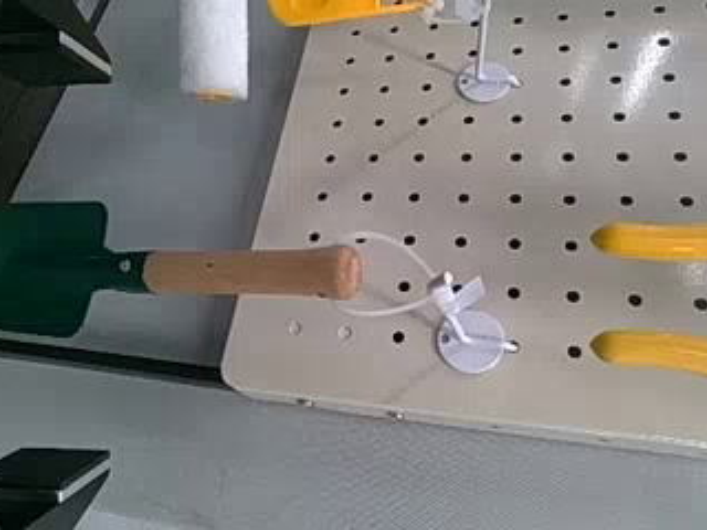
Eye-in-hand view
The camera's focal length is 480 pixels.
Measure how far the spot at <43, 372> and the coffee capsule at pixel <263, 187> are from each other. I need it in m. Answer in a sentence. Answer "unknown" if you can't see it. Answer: unknown
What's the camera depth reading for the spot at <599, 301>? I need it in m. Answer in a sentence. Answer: That's 0.242 metres.
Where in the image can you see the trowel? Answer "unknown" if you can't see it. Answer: <244, 272>
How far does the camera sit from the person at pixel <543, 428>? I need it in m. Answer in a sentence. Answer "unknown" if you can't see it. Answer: unknown
